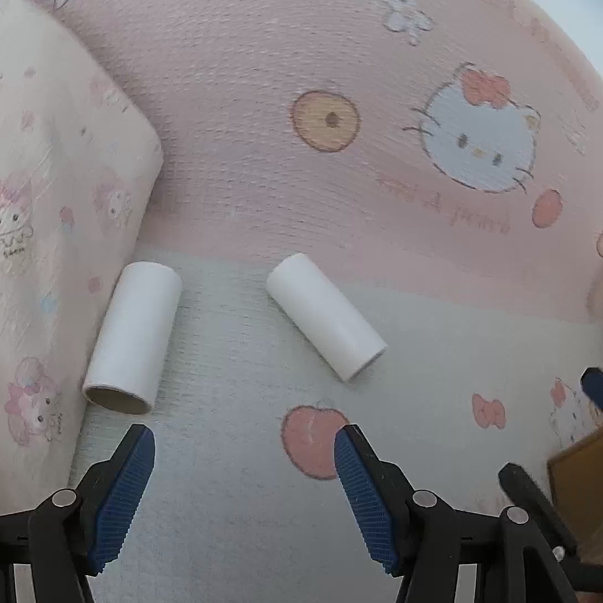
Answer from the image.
Q1. check: width of the white paper roll located at (x=322, y=312) < 2 centimeters?
1. Yes
2. No
A1. 2

